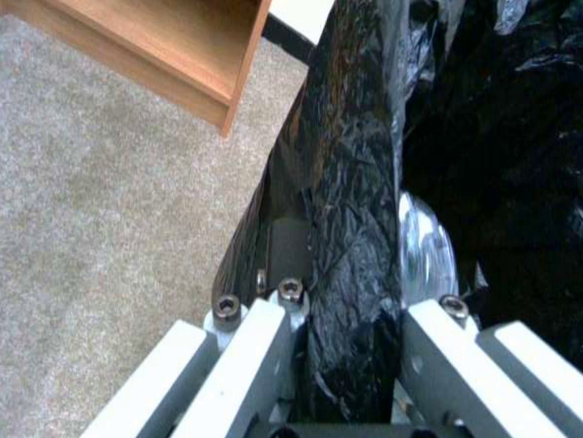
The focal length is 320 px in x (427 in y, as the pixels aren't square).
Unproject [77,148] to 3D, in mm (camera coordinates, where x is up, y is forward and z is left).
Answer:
(77, 463, 314)

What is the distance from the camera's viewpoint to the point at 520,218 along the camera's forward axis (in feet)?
0.700

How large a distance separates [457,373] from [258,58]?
0.779m

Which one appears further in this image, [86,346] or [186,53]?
[186,53]

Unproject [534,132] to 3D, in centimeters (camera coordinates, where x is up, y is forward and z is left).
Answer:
(4.0, 20.0, -15.1)

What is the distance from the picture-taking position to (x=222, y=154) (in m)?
0.587

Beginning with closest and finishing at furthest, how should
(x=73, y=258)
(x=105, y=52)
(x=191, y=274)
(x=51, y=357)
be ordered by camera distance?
(x=51, y=357) < (x=73, y=258) < (x=191, y=274) < (x=105, y=52)

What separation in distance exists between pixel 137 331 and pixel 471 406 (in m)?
0.416

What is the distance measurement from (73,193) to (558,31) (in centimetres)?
51.8

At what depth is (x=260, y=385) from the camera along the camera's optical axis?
0.237ft

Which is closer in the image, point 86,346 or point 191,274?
point 86,346

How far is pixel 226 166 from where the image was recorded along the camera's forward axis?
0.583 meters

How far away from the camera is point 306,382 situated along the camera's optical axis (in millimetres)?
88

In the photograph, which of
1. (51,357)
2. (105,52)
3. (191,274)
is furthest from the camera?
(105,52)

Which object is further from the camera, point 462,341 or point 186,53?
point 186,53

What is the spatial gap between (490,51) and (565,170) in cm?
7.6

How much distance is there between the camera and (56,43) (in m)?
0.522

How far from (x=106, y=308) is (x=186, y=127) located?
278 millimetres

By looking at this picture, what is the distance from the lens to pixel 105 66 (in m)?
0.548

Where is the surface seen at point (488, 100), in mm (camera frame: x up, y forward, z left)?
(55, 197, -121)

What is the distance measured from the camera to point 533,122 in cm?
19.8

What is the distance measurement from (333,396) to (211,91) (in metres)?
0.530

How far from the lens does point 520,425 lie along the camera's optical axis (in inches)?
2.26
